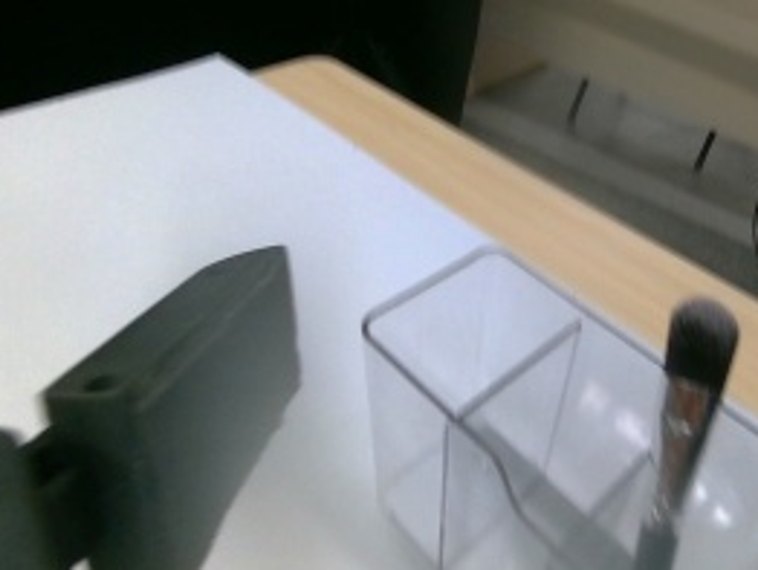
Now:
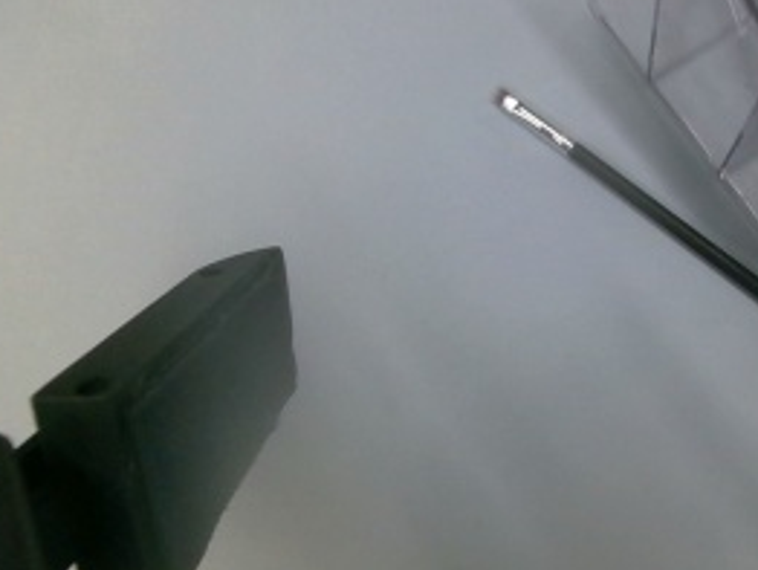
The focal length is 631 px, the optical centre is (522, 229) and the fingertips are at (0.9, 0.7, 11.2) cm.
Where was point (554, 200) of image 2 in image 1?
out of view
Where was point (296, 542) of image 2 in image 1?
out of view
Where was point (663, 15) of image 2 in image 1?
[448, 512]
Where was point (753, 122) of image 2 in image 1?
out of view
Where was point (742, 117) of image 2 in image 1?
out of view
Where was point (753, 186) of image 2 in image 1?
out of view
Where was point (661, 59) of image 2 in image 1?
[449, 551]
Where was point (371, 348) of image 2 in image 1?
out of view
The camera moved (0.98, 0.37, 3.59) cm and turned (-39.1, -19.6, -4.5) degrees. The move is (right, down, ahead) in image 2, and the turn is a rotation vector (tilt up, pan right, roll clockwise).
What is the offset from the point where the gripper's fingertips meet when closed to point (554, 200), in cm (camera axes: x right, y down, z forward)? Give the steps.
Match in image 1: out of view, so can't triangulate
Estimated depth ≈ 21.6 cm
Right of the camera = (x - centre x) * depth / focal length = (554 - 522) * 21.6 / 631 = 1.1 cm
Down from the camera = (y - centre y) * depth / focal length = (200 - 229) * 21.6 / 631 = -1.0 cm
From the fingertips = (right, down, depth) - fingertips = (1.1, -1.0, 21.6) - (0.9, 0.7, 11.2) = (0.2, -1.7, 10.4) cm
Between the fingers? no
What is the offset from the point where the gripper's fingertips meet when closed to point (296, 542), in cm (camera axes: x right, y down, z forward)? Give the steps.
Match in image 1: out of view, so can't triangulate
Estimated depth ≈ 20.4 cm
Right of the camera = (x - centre x) * depth / focal length = (296 - 522) * 20.4 / 631 = -7.3 cm
Down from the camera = (y - centre y) * depth / focal length = (542 - 229) * 20.4 / 631 = 10.1 cm
From the fingertips = (right, down, depth) - fingertips = (-7.3, 10.1, 20.4) - (0.9, 0.7, 11.2) = (-8.2, 9.4, 9.2) cm
Between the fingers? no
